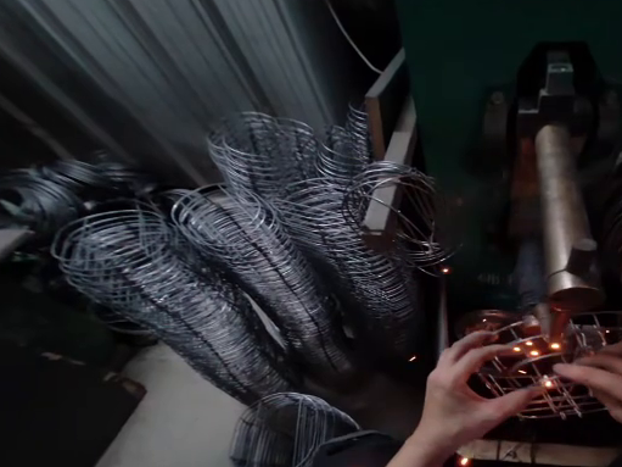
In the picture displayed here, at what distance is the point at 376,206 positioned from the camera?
0.445 meters

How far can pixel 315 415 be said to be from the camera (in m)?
0.656

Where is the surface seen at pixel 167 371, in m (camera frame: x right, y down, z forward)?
(-0.426, 0.560, 1.338)

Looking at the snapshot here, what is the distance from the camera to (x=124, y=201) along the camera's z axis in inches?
62.58

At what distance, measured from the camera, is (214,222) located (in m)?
0.828

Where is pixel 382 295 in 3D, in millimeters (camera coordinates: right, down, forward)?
(123, 149, 736)

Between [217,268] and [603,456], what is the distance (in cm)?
87.3

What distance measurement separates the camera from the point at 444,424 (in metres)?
0.288

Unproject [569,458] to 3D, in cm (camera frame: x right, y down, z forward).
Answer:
(46.9, 57.8, 54.2)

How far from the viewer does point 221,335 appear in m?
0.834

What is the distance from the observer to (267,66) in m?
1.292

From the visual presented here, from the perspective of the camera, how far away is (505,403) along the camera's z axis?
0.276m

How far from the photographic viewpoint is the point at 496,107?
0.454 m
